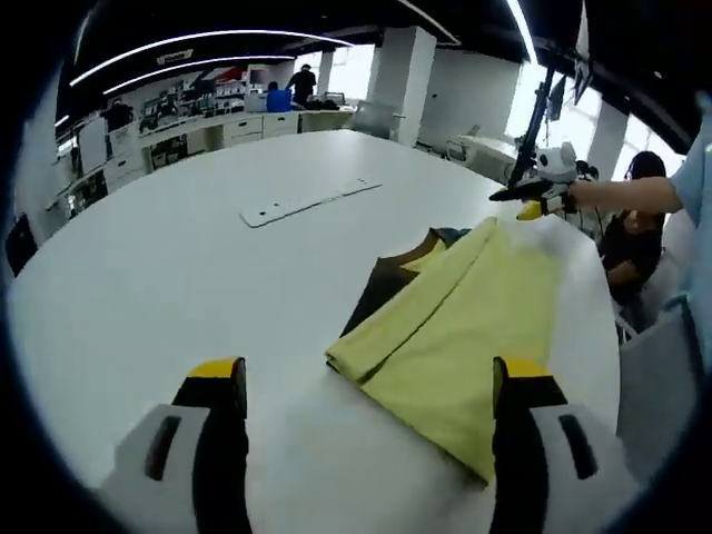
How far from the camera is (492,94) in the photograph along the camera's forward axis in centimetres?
328.6

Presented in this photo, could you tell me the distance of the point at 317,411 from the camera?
145 millimetres

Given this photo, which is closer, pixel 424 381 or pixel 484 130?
pixel 424 381

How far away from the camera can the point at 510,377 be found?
0.255 ft

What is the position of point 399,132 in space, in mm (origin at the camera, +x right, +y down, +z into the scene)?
(601, -2339, 3816)

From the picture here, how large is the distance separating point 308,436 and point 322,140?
0.884 meters

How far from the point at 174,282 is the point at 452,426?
0.323m

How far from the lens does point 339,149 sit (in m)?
0.693

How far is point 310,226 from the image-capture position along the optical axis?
1.076 ft

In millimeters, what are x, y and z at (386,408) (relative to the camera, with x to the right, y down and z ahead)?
(15, 111, 151)

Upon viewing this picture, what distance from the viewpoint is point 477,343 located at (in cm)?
20.2

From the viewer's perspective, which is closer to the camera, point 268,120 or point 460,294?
point 460,294

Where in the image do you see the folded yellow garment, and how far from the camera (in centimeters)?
(467, 334), 21.0 centimeters

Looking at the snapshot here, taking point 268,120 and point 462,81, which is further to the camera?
point 462,81

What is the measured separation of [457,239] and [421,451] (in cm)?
28.6

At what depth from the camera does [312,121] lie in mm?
2373

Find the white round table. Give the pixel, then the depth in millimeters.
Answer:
(167, 267), 225 millimeters

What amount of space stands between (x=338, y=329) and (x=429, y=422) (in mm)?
113

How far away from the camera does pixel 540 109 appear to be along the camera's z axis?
1.897 ft
